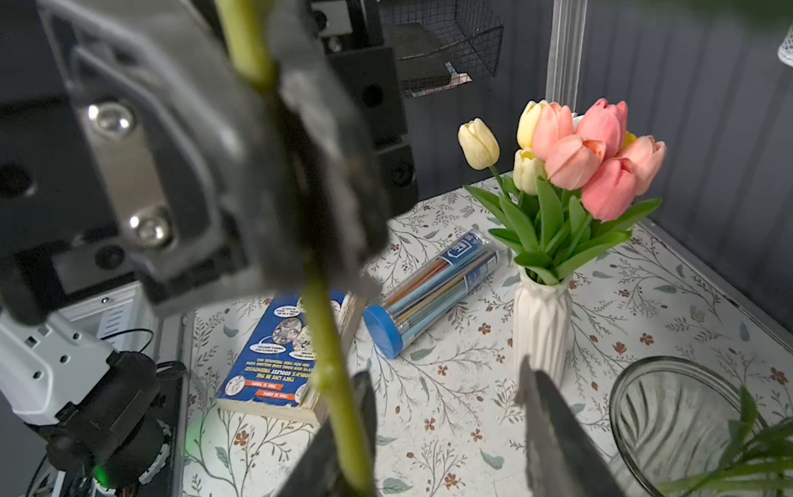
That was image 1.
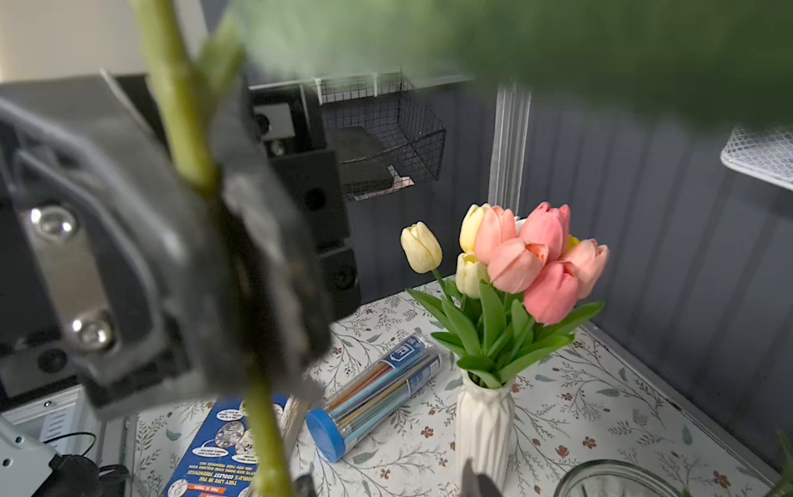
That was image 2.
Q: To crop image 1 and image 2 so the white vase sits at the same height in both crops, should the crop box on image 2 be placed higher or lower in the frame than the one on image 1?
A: lower
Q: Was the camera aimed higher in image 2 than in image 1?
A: yes
